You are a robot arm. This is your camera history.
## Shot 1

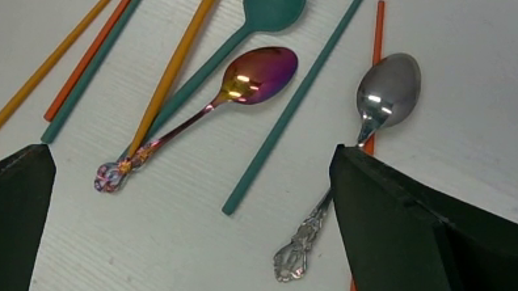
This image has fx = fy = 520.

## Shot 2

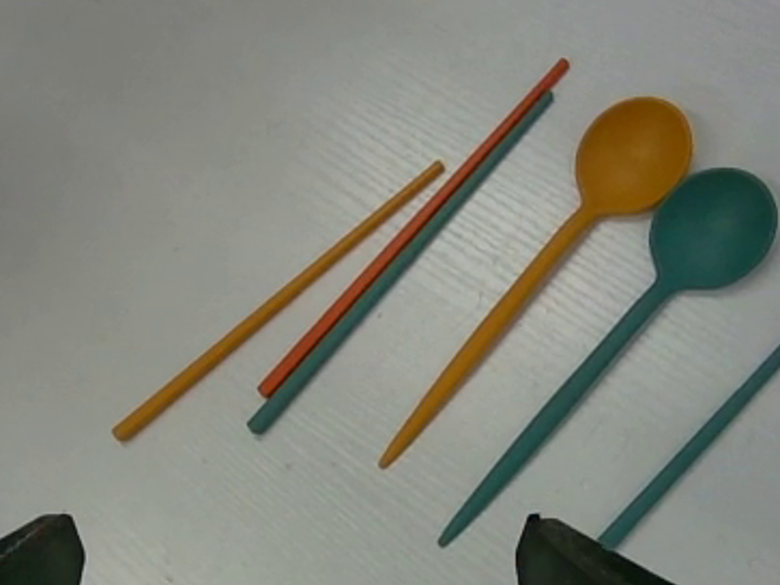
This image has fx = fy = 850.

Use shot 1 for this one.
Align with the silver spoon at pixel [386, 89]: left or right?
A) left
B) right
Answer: B
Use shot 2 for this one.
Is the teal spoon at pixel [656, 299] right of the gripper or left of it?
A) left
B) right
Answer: B
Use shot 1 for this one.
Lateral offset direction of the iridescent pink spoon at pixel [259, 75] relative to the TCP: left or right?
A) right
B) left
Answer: A
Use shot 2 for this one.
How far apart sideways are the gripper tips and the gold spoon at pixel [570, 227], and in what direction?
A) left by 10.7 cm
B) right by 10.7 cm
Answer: B
